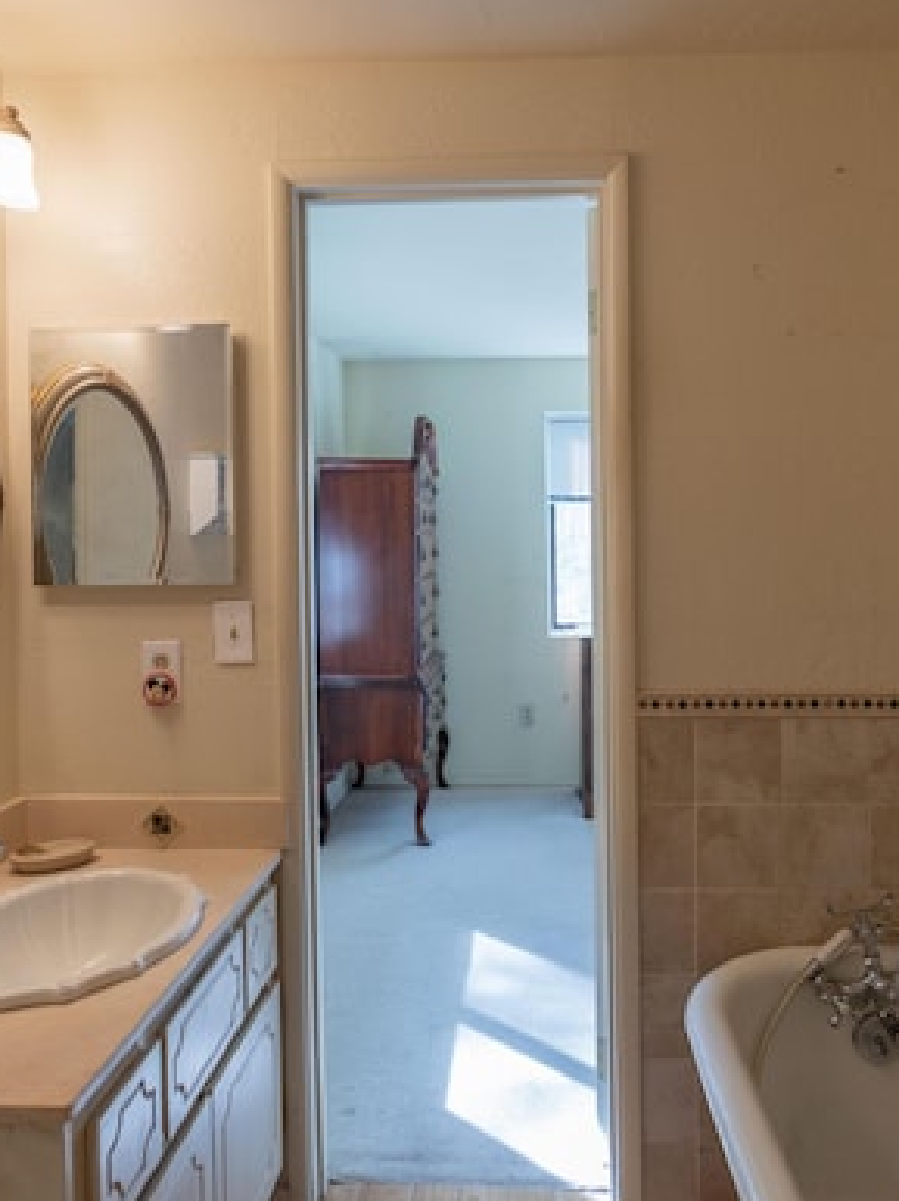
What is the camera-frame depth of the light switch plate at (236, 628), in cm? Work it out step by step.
Edge pixels: (232, 599), (234, 665)
Physical span parallel to the image plane ~ 13.2 cm
Apparent span = sqrt((234 - 232)**2 + (665 - 599)**2) = 66 px
Focal length ~ 870 px
Depth = focal length * physical span / apparent span = 870 * 13.2 / 66 = 174.0 cm
